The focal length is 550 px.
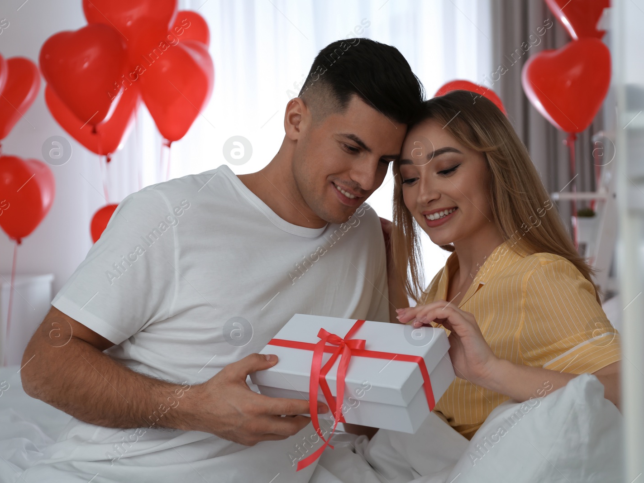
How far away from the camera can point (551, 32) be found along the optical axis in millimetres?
3459

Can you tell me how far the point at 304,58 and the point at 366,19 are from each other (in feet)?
1.45

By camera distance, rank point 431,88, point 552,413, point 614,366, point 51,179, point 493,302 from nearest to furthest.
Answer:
point 552,413, point 614,366, point 493,302, point 51,179, point 431,88

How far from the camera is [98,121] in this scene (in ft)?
6.97

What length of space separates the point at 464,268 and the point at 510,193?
0.72 feet

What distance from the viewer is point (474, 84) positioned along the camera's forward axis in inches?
78.4

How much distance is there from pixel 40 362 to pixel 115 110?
1657 mm

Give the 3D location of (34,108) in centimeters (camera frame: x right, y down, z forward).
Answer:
(-175, -81, 335)

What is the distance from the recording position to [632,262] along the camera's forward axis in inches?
10.7

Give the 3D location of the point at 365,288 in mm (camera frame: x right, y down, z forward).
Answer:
(101, 107, 1259)

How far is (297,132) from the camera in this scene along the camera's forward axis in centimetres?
127

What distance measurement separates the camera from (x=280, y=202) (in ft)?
4.07

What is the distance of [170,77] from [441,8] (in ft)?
6.55

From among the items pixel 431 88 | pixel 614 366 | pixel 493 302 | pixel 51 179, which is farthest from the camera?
pixel 431 88

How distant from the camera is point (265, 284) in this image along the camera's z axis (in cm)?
110

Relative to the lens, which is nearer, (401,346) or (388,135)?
(401,346)

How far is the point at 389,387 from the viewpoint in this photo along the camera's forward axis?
712 mm

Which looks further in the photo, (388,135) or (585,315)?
(388,135)

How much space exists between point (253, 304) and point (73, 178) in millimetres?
2836

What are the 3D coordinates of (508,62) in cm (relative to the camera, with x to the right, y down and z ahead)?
(118, -113, 345)

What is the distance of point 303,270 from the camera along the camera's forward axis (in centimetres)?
118

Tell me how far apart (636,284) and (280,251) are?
92 cm

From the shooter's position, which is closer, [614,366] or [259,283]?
[614,366]
